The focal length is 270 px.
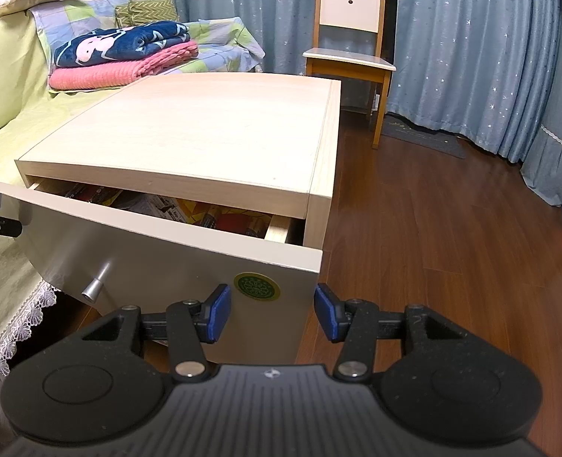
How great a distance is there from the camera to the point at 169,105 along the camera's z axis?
30.7 centimetres

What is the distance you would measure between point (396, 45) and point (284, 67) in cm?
66.4

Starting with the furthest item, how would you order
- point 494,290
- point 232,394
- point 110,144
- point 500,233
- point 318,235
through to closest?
1. point 500,233
2. point 494,290
3. point 110,144
4. point 318,235
5. point 232,394

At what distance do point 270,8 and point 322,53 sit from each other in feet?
1.771

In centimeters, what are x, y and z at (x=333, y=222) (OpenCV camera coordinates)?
(16.7, -1.8, 87.4)

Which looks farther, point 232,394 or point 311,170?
point 311,170

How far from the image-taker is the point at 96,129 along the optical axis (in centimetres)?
26.8

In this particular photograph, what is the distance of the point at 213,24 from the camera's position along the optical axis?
1.200 metres

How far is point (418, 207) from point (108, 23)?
158.9 centimetres

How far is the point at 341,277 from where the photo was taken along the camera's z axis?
2.357 feet

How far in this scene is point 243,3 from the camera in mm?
1207

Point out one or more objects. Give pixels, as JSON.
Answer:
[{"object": "silver knob", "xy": [93, 289]}, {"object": "green round sticker", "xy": [256, 287]}]

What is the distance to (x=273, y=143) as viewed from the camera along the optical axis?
0.747 ft

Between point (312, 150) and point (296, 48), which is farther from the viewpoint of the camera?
point (296, 48)

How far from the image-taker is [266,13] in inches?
48.48

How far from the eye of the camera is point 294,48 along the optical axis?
134.5 centimetres

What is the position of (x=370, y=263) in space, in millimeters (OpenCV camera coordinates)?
(253, 99, 755)

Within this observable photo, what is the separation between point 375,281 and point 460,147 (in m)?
1.243
